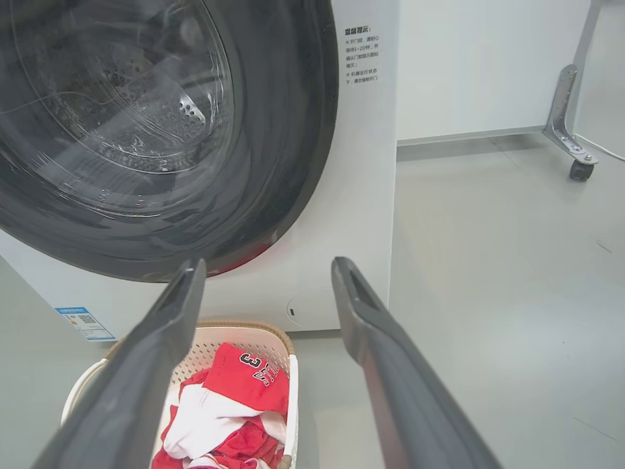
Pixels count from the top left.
1. is pixel column 493, row 166 nearer to camera compared to pixel column 413, row 324
nope
2. Estimate how far pixel column 111, row 284 lies from pixel column 413, row 324 in the physical scene. In centimetres, please. Round it. Spell it out.
fifty-two centimetres
3. Let me know the depth of pixel column 607, row 223. In centimetres, please. Round it. Spell it out.
seventy-four centimetres
4. In this picture, how far from the camera is pixel column 446, row 224 in centimetres? Round it. Spell it out.
eighty-one centimetres
5. distance from camera to pixel column 57, row 184 in centimetres? Round it. Spell it out.
thirty-nine centimetres
6. Is pixel column 125, row 135 less than 20 centimetres from the camera?
nope
7. Depth reading at pixel column 111, row 284 in centimetres? Round it. Spell it out.
forty-eight centimetres
8. how far away is pixel column 125, row 135 from pixel column 57, row 184
In centimetres, please. Round it. Spell it out.
eleven centimetres
